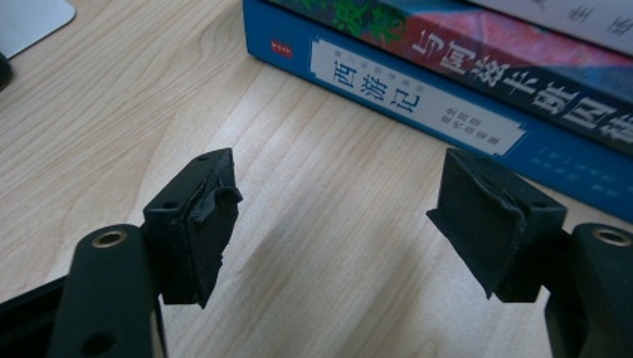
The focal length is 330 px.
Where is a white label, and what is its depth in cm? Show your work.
Position in the image: (363, 78)
Opposite edges: (310, 54), (514, 143)
Span in the image = sqrt((514 - 310)^2 + (143 - 54)^2) = 223 px
Actual span: about 8.5 cm
Depth = focal length * actual span / span in the image = 330 * 8.5 / 223 = 12.6 cm
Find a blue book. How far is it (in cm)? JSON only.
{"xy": [557, 158], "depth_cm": 11.2}
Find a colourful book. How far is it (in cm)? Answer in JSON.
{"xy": [563, 78], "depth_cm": 9.0}
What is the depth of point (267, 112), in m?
0.14
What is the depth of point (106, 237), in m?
0.07
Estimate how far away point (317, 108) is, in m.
0.14
